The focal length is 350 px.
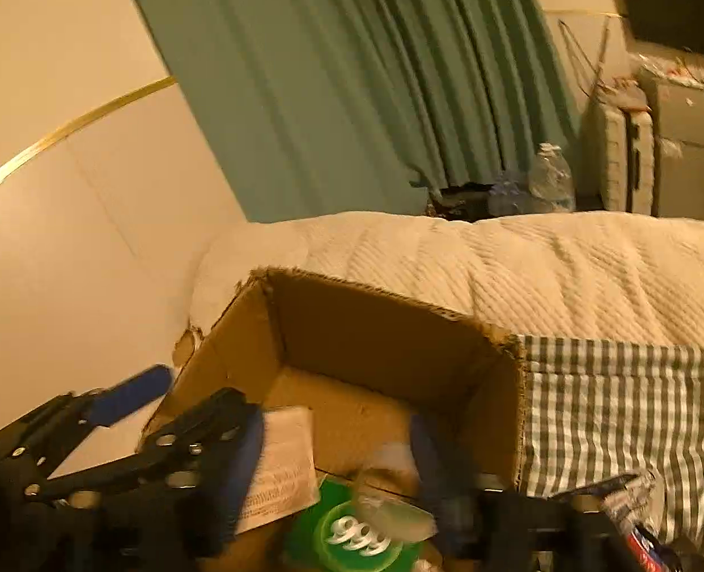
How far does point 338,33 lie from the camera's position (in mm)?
1352

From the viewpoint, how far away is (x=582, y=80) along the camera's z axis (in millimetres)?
1412

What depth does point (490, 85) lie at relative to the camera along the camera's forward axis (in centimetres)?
176.2

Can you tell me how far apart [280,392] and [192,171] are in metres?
0.67

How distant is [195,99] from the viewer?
78.1 centimetres

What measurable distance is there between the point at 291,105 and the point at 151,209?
68.7 centimetres

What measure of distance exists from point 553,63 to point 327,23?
123.5 cm

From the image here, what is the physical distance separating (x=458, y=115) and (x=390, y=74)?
51.1 centimetres

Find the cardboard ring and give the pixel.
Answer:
(394, 501)

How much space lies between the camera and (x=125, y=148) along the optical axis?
2.043ft

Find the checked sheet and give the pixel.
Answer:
(649, 414)

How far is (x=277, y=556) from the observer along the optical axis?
24.5 centimetres

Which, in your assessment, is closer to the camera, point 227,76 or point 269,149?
point 227,76

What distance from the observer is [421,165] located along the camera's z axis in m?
2.04

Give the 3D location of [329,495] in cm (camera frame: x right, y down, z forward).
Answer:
(-1.6, 15.4, 22.5)

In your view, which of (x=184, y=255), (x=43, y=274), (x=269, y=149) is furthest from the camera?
(x=269, y=149)

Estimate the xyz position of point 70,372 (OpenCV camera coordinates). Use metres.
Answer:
(-0.568, 0.157, 0.519)

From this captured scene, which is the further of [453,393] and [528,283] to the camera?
[528,283]

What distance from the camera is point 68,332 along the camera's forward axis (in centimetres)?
52.5
